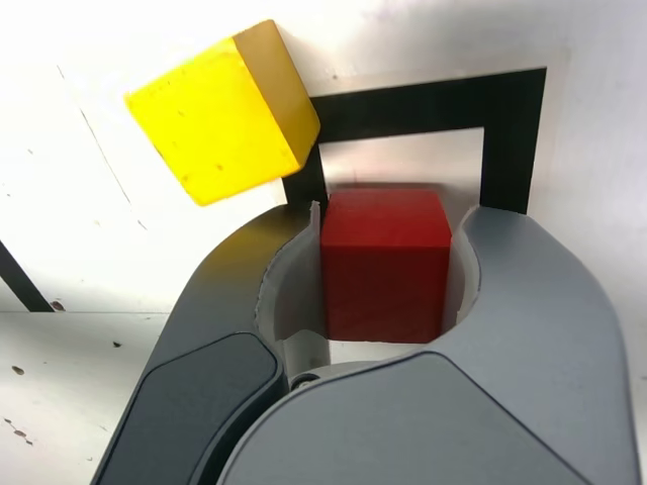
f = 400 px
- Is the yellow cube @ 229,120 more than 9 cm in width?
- no
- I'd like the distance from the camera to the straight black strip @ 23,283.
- Approximately 23.6 cm.
